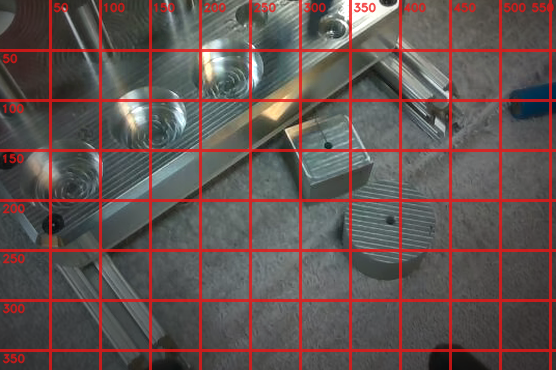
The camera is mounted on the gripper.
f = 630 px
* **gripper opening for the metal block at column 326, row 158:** 4.3 centimeters
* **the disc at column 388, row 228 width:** 4.9 centimeters
